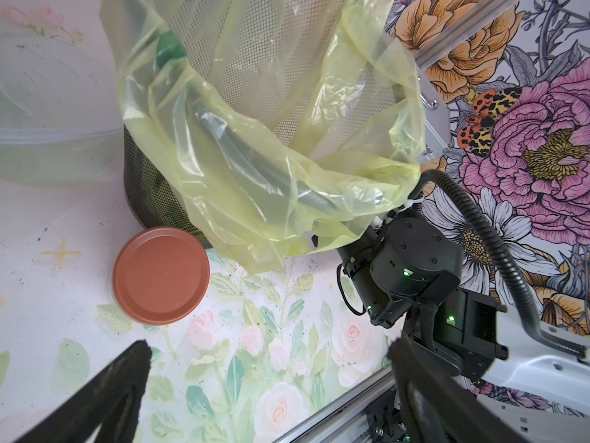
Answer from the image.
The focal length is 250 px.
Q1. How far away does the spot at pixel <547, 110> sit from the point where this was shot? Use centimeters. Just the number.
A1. 59.1

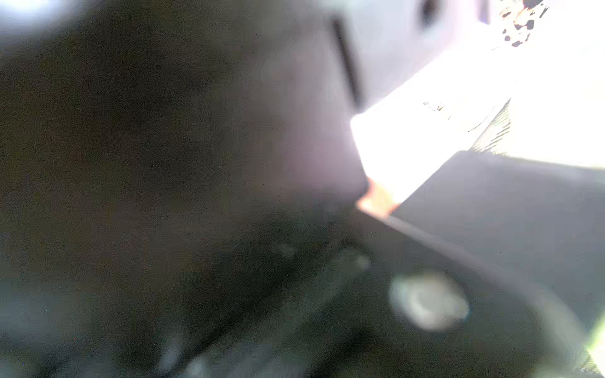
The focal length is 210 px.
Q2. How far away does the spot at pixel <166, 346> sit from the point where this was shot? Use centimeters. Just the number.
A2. 3.3

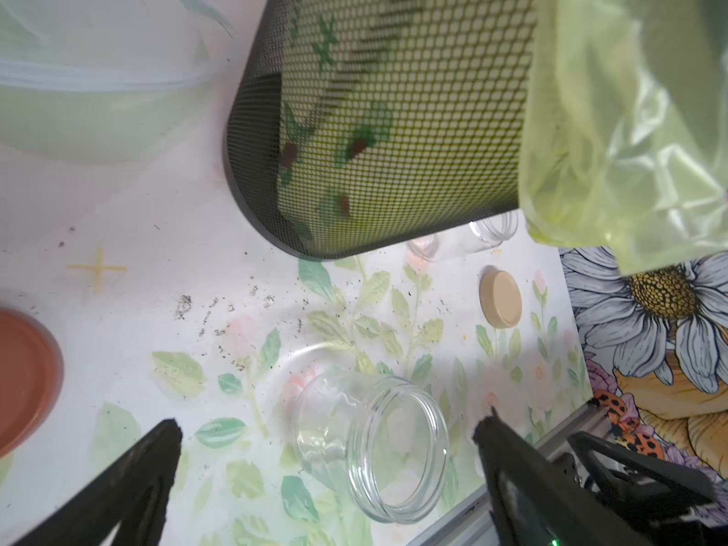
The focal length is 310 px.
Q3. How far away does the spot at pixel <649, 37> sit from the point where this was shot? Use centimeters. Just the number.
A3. 7.3

